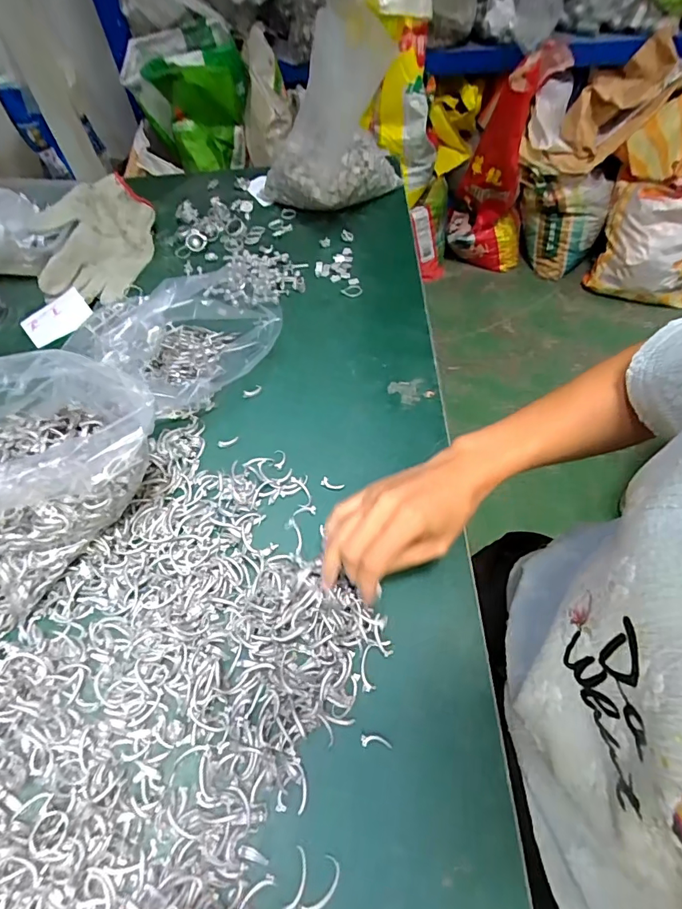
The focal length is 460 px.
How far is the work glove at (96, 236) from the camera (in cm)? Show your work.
Edge pixels: (104, 177), (104, 304)
Physical size ≈ 16.2 cm
Size in the image = 304 - 177 = 127 px
Depth = focal length × physical size / size in the image = 460 × 16.2 / 127 = 58.7 cm
